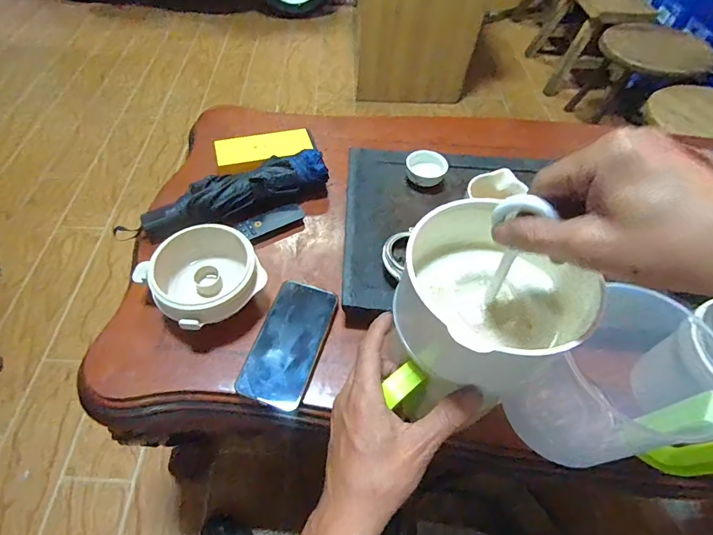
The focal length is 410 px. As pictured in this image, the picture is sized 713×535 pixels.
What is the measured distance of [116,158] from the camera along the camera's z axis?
1.304 m

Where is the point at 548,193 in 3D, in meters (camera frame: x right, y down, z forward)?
(0.116, -0.045, 0.266)

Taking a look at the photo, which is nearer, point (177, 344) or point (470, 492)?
point (177, 344)

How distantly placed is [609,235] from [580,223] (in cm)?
1.8

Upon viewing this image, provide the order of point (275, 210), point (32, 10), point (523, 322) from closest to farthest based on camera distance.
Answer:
point (523, 322)
point (275, 210)
point (32, 10)

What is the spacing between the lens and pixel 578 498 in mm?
847

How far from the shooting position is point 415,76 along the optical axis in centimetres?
154.6

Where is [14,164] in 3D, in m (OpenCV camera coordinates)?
(-1.094, -0.331, 1.204)

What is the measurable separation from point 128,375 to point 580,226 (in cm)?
43.6

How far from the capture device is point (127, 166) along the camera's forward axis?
51.33 inches

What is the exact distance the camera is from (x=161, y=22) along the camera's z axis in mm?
1950

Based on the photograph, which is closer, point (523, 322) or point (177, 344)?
point (523, 322)

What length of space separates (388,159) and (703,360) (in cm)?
42.4

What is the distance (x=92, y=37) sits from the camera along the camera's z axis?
190.3cm

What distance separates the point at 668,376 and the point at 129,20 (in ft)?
8.108

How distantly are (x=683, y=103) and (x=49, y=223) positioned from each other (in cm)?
175.8

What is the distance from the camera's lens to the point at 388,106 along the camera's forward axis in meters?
1.593

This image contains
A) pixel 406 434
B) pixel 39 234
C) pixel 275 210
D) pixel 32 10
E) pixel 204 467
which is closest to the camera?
pixel 406 434

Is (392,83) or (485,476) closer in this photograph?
(485,476)

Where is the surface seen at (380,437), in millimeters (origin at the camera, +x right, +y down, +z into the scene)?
(16, 124, 303)

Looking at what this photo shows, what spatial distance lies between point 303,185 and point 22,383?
0.823 m

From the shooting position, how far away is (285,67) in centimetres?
176.5

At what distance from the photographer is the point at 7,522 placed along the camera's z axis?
2.318 ft
